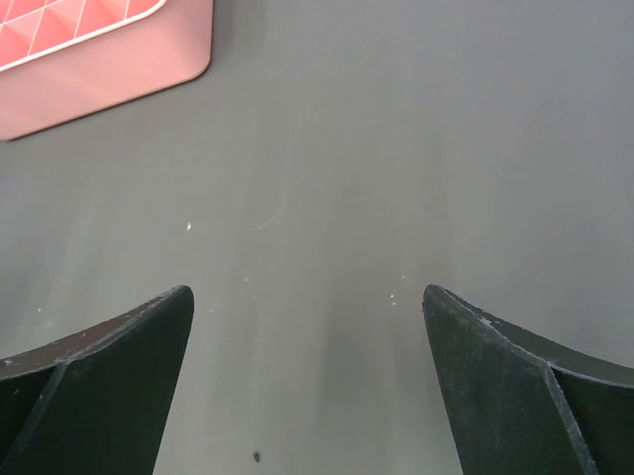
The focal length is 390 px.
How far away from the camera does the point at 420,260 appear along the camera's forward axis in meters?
0.26

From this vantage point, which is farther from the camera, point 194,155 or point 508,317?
point 194,155

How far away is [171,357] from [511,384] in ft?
0.33

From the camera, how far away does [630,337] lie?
20.9 centimetres

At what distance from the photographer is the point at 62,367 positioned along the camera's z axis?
73 millimetres

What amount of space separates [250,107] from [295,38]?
92 millimetres

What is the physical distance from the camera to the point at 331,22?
0.39 m

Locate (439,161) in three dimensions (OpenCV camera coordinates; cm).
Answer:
(9.1, -5.9, 28.7)

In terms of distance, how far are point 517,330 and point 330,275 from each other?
0.589 ft

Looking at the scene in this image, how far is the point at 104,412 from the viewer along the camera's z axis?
8.6 centimetres

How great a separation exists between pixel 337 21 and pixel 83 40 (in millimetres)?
238

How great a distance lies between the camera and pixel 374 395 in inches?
9.24

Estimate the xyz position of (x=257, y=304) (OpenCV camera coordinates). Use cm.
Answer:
(-4.4, 4.6, 28.3)

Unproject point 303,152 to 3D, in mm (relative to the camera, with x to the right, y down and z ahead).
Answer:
(-11, -74, 327)

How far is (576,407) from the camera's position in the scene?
64 mm

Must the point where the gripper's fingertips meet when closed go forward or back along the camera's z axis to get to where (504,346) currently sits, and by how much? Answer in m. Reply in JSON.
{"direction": "back", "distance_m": 0.061}

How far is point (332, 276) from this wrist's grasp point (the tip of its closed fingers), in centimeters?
12.6

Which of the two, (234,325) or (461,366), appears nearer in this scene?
(461,366)

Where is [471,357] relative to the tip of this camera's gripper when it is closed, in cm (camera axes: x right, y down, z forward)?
(4.6, 1.2, -4.4)

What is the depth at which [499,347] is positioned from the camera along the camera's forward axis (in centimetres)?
9.0

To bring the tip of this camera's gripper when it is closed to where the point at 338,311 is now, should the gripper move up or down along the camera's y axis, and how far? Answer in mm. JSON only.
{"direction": "down", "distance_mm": 27}

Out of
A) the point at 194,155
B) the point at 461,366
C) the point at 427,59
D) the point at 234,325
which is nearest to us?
the point at 461,366

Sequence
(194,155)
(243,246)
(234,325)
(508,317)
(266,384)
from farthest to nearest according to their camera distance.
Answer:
(194,155)
(243,246)
(234,325)
(266,384)
(508,317)

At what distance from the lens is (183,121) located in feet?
1.28

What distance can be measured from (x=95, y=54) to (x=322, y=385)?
36.4 cm

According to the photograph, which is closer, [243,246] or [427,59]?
[243,246]

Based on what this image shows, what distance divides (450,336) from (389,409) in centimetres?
12.8
